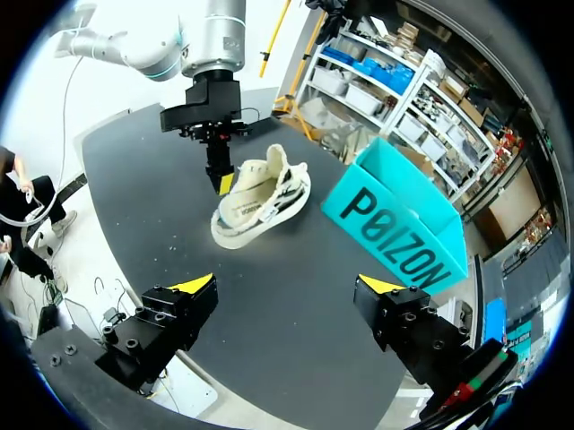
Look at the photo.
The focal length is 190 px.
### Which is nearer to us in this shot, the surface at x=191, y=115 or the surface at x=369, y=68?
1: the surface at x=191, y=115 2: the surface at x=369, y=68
1

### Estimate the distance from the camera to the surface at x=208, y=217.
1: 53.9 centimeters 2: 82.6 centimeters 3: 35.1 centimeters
3

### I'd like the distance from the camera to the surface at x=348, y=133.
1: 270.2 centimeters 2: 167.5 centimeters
2

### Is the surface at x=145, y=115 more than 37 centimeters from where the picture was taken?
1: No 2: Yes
2

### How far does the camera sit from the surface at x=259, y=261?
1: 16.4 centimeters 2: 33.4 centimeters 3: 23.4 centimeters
2

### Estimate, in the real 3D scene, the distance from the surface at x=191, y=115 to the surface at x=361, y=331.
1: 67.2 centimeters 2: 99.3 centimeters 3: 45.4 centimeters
3

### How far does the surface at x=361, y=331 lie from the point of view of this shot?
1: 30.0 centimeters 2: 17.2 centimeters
1

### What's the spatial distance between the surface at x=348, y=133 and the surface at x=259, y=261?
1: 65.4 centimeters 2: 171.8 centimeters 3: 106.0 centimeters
2

